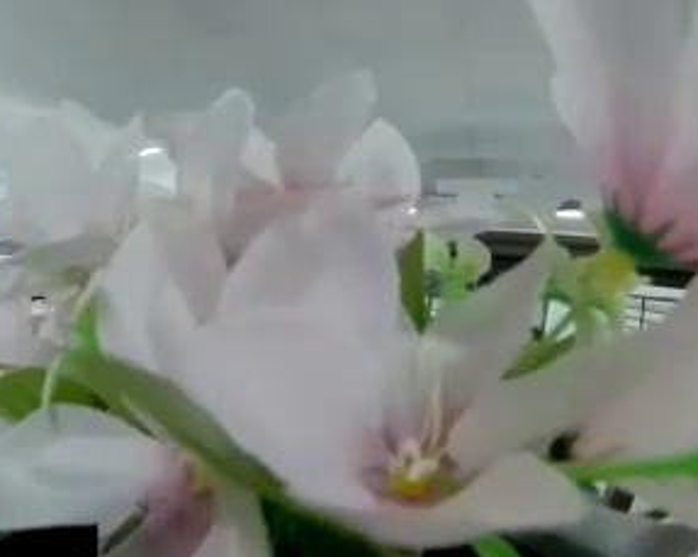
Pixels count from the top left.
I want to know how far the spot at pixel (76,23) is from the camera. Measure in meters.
approx. 2.227 meters
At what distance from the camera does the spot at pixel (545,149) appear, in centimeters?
approx. 589.3 centimeters
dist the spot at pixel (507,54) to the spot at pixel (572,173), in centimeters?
approx. 311.4 centimeters
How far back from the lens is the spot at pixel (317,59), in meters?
approx. 4.008 meters
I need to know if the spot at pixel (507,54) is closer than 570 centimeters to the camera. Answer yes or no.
yes
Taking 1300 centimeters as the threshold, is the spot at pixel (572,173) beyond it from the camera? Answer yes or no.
no
